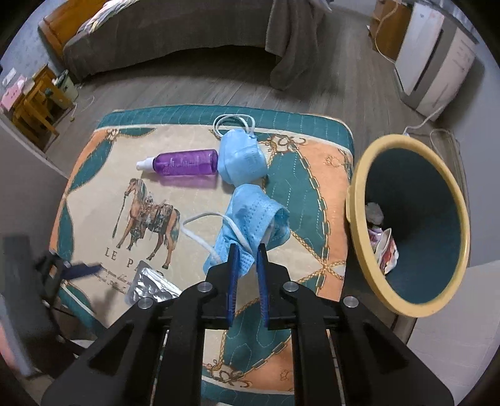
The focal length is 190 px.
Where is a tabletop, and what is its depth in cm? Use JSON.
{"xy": [316, 184], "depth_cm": 22.2}
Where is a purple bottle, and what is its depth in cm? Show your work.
Location: (184, 162)
Edges: (176, 151), (177, 175)
Apparent size = √((177 − 176)² + (175 − 151)²) = 24 px
Actual size ≈ 3.0 cm
Distance from the camera = focal length × actual size / apparent size = 190 × 3.0 / 24 = 23.8 cm
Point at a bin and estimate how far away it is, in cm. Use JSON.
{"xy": [409, 225], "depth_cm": 30.5}
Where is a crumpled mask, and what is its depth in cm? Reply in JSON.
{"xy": [250, 215], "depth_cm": 12.4}
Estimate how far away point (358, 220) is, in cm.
17.5
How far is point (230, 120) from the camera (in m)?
0.261
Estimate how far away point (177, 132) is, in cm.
27.2
